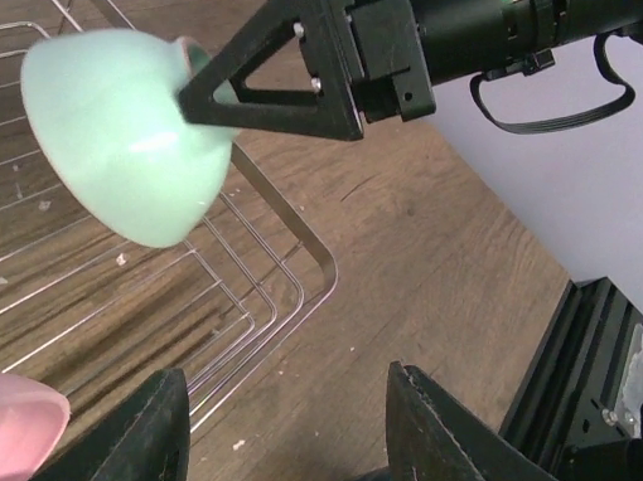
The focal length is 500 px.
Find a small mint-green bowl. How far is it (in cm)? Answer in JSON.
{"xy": [146, 169], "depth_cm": 21.5}
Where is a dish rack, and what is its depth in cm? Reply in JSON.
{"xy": [0, 276], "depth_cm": 31.2}
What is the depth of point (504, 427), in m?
0.440
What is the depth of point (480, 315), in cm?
50.3
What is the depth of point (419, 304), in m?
0.469
